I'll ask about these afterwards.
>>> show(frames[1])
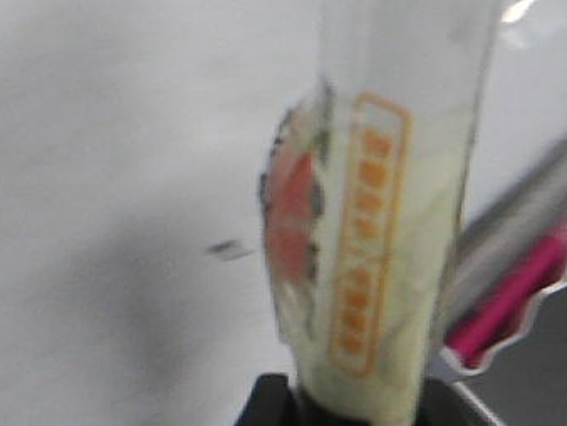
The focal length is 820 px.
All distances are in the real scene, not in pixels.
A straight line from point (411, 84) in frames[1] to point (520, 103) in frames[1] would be 6.5 inches long.
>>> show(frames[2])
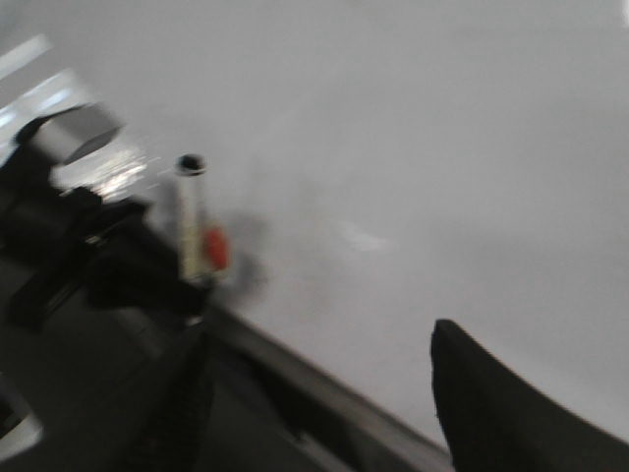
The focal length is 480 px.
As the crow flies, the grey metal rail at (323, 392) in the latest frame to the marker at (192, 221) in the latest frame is 5.4 inches.
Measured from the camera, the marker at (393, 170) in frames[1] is 2.8 inches away.
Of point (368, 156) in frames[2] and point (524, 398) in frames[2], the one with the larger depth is point (368, 156) in frames[2].
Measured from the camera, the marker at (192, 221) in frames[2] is 11.2 inches away.
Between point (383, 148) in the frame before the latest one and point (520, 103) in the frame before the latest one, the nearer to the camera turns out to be point (383, 148) in the frame before the latest one.
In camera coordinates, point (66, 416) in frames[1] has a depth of 5.7 inches.
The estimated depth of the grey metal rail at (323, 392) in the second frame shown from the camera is 12.2 inches.
